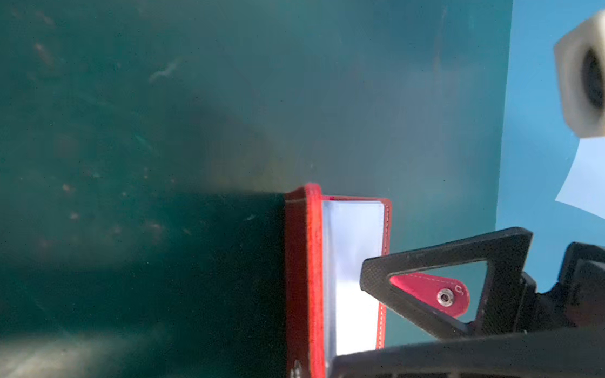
Length of the straight line joining the spot at pixel 182,307 and the metal snap at 448,298?
12.8 centimetres
Distance from camera to the metal snap at 448,298: does it exceed 30 centimetres?
no
How far away from the viewer does the spot at pixel 182,307 sit?
11.0 centimetres
Which of the spot at pixel 22,213 or the spot at pixel 321,359 is the shorter distance from the camera?
the spot at pixel 22,213
Identify whichever of the spot at pixel 56,328 and the spot at pixel 188,113 lies farther from the camera.
the spot at pixel 188,113
distance from camera to the spot at pixel 127,98?
9.7 centimetres
